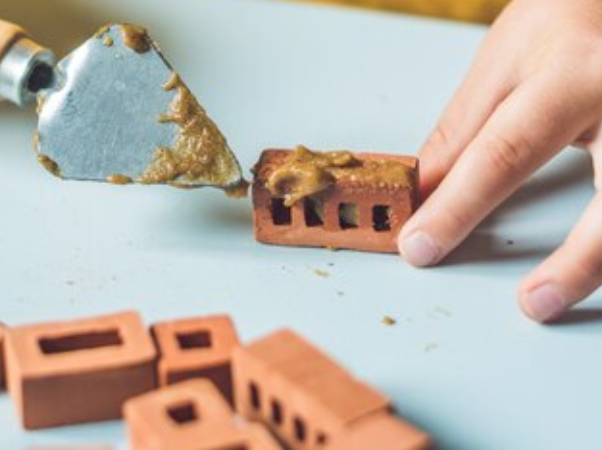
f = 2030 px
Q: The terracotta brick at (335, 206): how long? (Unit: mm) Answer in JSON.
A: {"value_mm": 35}
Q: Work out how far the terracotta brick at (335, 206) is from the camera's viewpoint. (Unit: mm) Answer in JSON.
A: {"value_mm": 444}
